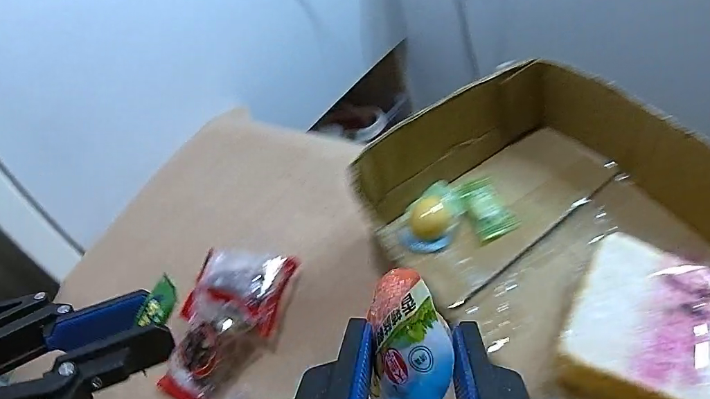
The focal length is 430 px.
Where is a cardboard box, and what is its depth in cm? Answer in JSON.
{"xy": [556, 136], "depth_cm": 30.3}
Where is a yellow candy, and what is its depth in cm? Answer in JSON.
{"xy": [429, 220], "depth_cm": 25.7}
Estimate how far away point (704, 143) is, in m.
0.198
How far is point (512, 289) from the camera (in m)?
0.236
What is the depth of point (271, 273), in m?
0.258
